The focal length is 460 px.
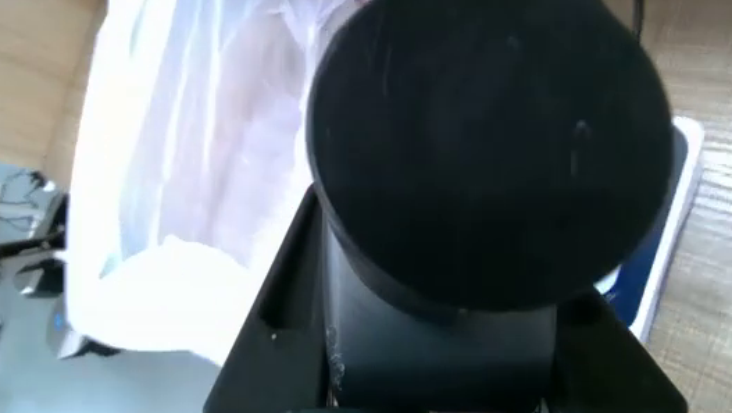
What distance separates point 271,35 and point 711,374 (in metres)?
0.398

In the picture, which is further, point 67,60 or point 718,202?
point 67,60

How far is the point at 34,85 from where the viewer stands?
2.123 ft

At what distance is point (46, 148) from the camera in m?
0.679

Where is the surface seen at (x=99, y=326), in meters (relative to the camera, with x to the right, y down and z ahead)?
(-0.187, 0.084, 0.319)

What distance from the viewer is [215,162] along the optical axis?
0.421 m

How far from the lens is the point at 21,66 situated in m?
0.629

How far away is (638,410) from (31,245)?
1784 millimetres

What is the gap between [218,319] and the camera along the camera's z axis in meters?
0.257

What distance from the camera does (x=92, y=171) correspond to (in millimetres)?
338

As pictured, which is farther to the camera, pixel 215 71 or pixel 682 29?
pixel 215 71

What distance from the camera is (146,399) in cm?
140.7

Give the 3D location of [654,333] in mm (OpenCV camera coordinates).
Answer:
(142, 62, 219)

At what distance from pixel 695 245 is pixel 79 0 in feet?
2.573

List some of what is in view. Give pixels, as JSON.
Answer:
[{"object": "scanner", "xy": [667, 248]}]

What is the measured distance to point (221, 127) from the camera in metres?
0.420

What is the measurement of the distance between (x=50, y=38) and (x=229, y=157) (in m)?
0.439
